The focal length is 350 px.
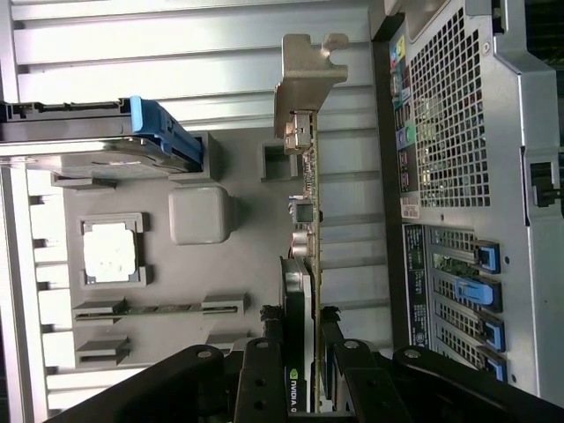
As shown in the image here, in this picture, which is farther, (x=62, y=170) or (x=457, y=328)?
(x=457, y=328)

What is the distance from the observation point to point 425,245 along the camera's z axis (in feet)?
1.00

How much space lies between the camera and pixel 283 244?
316 millimetres

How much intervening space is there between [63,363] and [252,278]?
197mm

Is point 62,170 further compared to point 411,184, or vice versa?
point 411,184

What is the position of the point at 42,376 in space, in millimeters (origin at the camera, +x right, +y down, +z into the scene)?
(-223, 151, 321)

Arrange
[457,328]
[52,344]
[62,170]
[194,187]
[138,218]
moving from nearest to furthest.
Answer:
[194,187]
[62,170]
[457,328]
[138,218]
[52,344]

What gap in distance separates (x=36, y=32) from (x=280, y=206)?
275 mm

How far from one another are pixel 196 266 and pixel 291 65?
0.758ft

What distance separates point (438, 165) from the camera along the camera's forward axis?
232 millimetres

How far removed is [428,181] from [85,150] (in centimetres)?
21.6

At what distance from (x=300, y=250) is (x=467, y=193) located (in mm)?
110

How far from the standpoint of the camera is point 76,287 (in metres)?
0.31

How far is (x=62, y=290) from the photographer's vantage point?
0.32m

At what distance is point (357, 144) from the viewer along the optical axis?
317mm

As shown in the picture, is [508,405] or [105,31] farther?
[105,31]

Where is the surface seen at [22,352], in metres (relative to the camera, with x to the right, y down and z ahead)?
(-0.241, 0.127, 0.320)

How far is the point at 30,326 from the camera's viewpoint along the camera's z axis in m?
0.32

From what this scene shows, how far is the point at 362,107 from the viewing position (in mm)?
316

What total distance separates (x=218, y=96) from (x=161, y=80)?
0.179ft

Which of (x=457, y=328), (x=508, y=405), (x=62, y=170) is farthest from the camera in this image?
(x=457, y=328)

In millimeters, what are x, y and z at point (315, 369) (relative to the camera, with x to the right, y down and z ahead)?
(14, 62, 139)

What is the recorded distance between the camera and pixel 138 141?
0.17 meters
